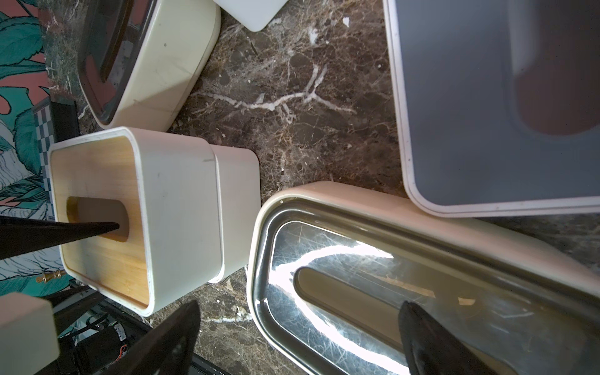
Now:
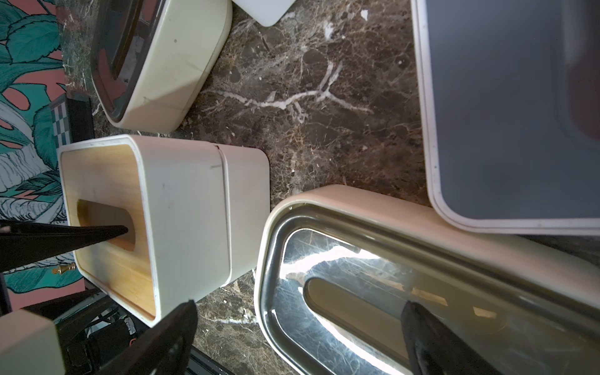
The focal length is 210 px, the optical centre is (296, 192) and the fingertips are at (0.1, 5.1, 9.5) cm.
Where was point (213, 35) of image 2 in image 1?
[202, 39]
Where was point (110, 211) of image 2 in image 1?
[103, 210]
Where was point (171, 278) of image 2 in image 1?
[165, 265]
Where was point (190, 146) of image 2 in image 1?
[185, 140]
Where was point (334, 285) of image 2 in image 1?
[322, 273]
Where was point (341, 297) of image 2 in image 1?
[329, 284]
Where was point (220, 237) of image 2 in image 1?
[212, 233]
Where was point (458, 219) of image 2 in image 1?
[430, 206]
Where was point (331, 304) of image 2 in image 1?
[320, 292]
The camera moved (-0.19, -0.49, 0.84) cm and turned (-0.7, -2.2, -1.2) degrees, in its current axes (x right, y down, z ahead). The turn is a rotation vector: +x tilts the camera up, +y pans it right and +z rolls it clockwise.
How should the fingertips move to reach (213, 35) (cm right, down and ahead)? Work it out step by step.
Match in image 1: (202, 39)
Lens distortion: small
Without the rotation = (202, 39) rotated by (0.7, 2.2, 1.2) degrees = (214, 36)
Shift in x = 214 − 213 = 1 px, too small to triangulate
Depth by eye ≈ 21.9 cm
Right of the camera ≈ -8.7 cm
Down from the camera ≈ -15.3 cm
From the fingertips = (right, down, depth) − fingertips = (-8.7, -15.3, 21.9) − (0.1, 5.1, 9.5) = (-8.8, -20.4, 12.4) cm
Would the fingertips close on that exact spot? no
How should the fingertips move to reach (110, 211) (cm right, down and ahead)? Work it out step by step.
Match in image 1: (103, 210)
Lens distortion: small
Without the rotation = (103, 210) rotated by (0.7, 2.2, 1.2) degrees = (117, 203)
Shift in y = 203 − 211 = -8 px, too small to triangulate
Depth by eye ≈ 16.6 cm
Right of the camera = (x − centre x) × depth ÷ focal length = (110 − 296) × 16.6 ÷ 210 = -14.7 cm
Down from the camera = (y − centre y) × depth ÷ focal length = (211 − 192) × 16.6 ÷ 210 = 1.5 cm
From the fingertips = (right, down, depth) − fingertips = (-14.7, 1.5, 16.6) − (0.1, 5.1, 9.5) = (-14.8, -3.6, 7.1) cm
Would the fingertips close on that exact spot? no
